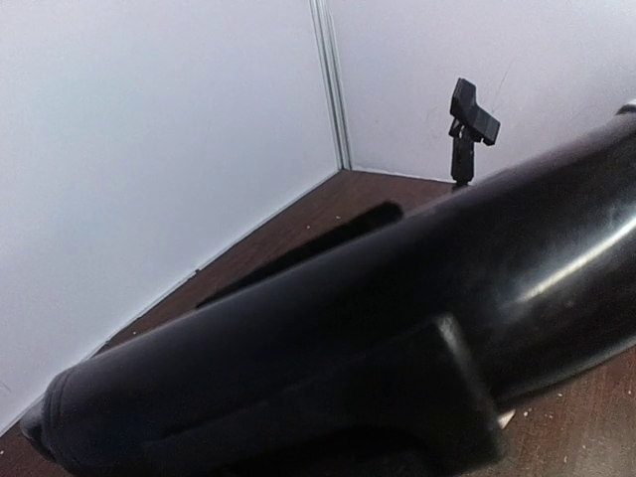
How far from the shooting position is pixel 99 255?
1.380ft

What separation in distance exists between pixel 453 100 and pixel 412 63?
1.558 ft

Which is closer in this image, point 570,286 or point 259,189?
point 570,286

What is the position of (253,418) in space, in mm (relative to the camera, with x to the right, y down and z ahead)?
(-9, 21, 37)

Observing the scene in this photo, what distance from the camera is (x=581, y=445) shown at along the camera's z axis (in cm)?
20.3

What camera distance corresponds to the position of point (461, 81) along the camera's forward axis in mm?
251

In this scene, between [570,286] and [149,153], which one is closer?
[570,286]

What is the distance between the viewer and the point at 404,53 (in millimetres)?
632

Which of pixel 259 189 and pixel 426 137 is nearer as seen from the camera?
pixel 259 189

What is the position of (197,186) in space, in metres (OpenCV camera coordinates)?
(-0.223, -0.108, 0.543)

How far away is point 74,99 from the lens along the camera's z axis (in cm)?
34.2

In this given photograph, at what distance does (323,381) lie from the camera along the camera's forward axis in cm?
3.5

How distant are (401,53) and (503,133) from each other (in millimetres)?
279

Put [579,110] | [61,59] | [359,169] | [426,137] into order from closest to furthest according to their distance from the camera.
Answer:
[61,59]
[579,110]
[426,137]
[359,169]

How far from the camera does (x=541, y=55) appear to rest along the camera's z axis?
469mm

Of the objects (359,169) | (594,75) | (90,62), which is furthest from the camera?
(359,169)

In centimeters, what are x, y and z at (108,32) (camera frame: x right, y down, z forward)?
(-32.1, -31.9, 35.0)

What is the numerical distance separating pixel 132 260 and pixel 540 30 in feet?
2.696

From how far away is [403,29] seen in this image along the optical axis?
0.599 meters

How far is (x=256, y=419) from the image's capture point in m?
0.037

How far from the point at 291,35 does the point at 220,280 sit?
54.7 centimetres

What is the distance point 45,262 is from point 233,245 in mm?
331
